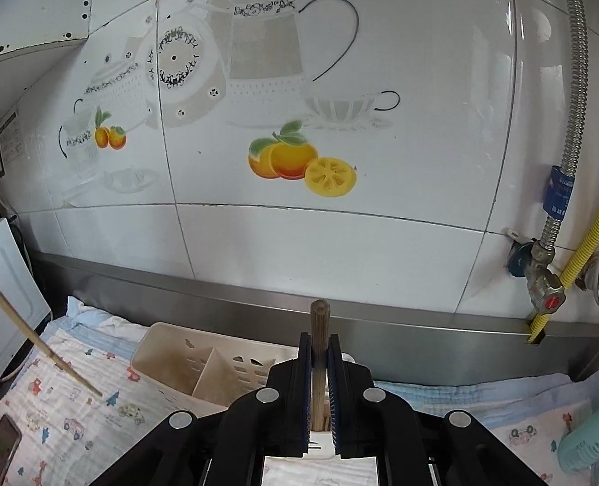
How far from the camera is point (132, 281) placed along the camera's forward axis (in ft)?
1.172

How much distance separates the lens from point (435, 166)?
0.703ft

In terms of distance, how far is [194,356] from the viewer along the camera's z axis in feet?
0.840

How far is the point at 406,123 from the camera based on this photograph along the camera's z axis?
0.203 m

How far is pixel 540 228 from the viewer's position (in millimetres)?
204

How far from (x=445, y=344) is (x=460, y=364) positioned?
5.0 cm

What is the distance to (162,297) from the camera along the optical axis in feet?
1.148

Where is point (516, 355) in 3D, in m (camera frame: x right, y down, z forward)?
(0.280, 0.138, 0.258)

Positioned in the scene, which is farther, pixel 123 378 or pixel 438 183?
pixel 123 378

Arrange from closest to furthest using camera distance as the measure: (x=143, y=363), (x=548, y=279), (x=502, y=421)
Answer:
(x=548, y=279) < (x=143, y=363) < (x=502, y=421)

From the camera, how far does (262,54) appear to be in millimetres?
199

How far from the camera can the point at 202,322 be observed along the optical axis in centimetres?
35.3

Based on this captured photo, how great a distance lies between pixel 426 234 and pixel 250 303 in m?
0.205

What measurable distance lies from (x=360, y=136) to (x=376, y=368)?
0.894ft

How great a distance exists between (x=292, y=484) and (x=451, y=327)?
0.249m

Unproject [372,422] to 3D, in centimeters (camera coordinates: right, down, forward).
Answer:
(2.1, 5.2, 6.7)

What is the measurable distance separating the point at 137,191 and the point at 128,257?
123 mm

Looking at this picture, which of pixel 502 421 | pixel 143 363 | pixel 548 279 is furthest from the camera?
pixel 502 421

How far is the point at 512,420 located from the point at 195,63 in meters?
0.558

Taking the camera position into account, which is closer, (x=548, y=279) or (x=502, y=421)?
(x=548, y=279)

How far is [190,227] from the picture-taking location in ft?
1.022

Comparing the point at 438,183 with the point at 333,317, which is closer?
the point at 438,183

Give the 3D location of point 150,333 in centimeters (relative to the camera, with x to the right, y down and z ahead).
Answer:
(-14.8, 8.5, 23.6)
